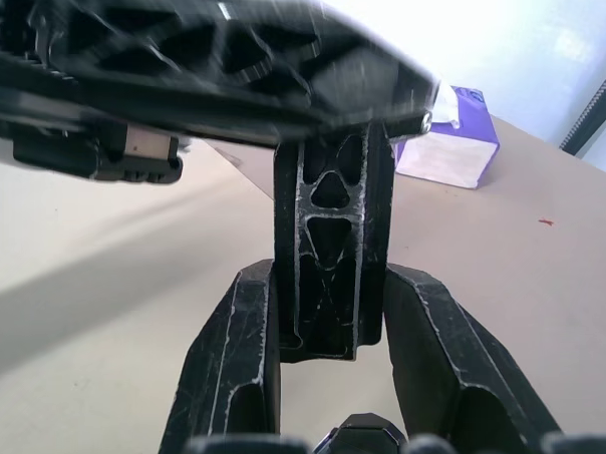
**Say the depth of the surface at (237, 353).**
That's 0.06 m.

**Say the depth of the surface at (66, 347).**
That's 0.24 m.

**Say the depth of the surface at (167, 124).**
That's 0.07 m.

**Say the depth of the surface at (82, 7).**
That's 0.06 m.

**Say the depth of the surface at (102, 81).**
That's 0.07 m.

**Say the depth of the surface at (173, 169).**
That's 0.14 m.

